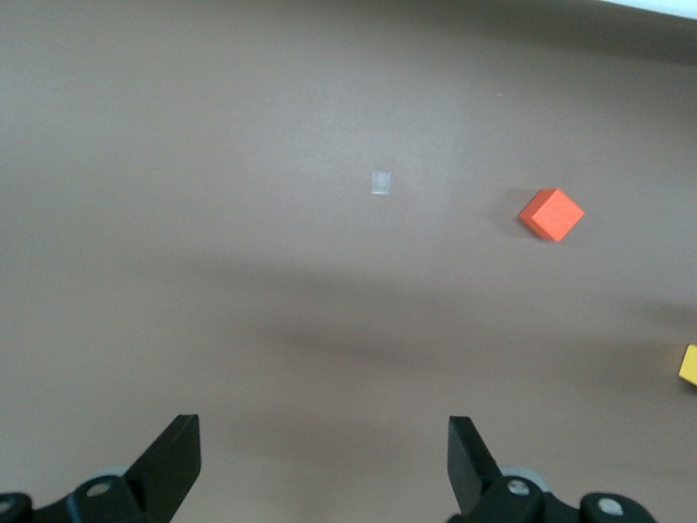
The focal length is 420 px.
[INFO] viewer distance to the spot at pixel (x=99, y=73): 562 millimeters
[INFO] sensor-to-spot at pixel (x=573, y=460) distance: 636 millimeters
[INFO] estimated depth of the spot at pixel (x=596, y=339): 608 millimeters
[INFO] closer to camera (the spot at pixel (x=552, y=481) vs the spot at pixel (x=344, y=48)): The spot at pixel (x=344, y=48)
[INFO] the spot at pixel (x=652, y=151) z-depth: 568 millimeters
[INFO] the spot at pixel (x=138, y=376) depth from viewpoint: 626 millimeters
